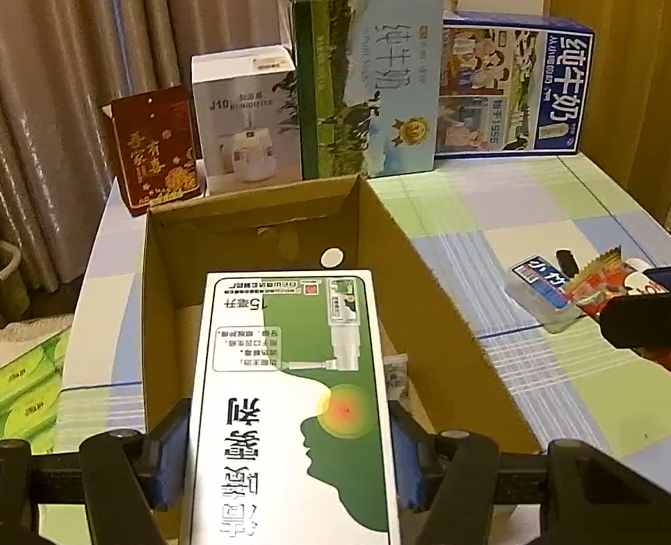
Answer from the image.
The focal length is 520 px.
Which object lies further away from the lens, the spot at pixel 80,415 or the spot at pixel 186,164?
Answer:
The spot at pixel 186,164
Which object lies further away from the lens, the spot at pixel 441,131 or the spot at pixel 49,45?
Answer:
The spot at pixel 49,45
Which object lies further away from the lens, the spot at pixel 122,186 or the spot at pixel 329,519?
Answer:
The spot at pixel 122,186
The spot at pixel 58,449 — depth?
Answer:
39.9 centimetres
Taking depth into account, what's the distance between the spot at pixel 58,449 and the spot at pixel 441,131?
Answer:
68.2 centimetres
